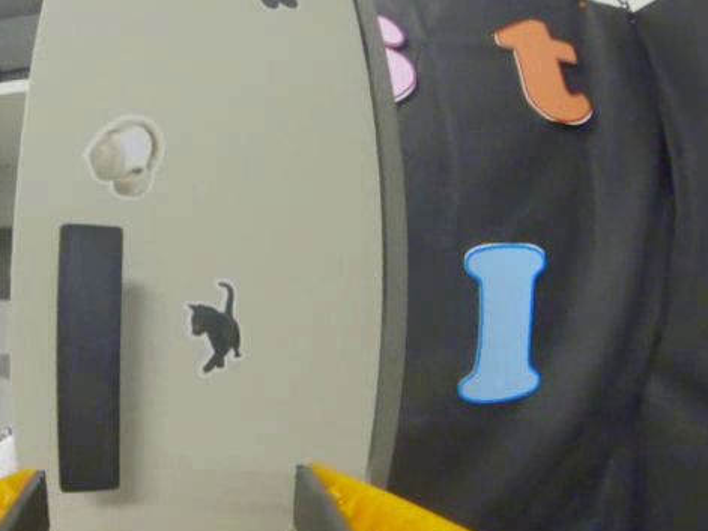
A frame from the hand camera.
Between pixel 2,121 and pixel 250,337, the one that lies farther from the camera is pixel 2,121.
The camera sees pixel 295,57 at a depth of 0.319 m.
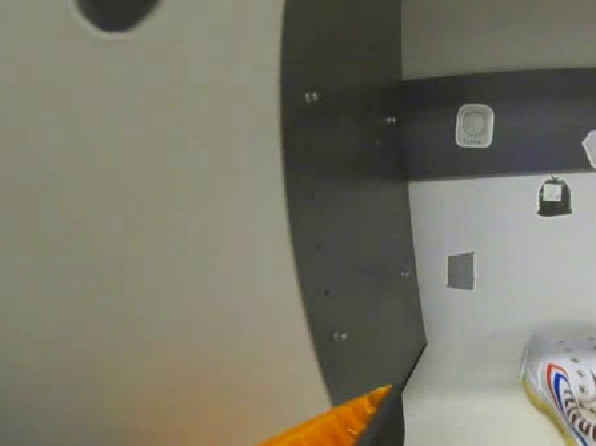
Between pixel 499,236 and pixel 410,409, the one that lies farther from the camera is pixel 499,236.
The camera sees pixel 412,244 at a depth of 0.432 m.
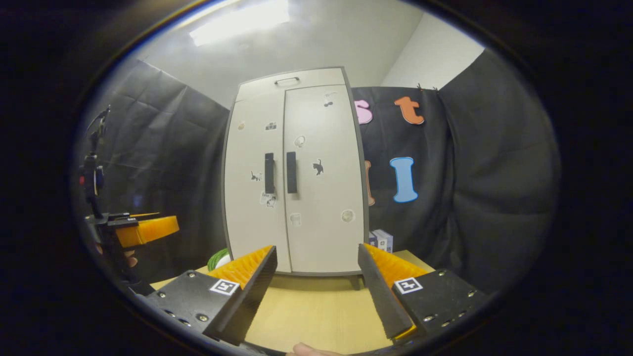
Between pixel 246,253 and pixel 423,84, the one that lies farther from the camera is pixel 423,84.
The camera sees pixel 402,176 at a depth of 0.884 m.
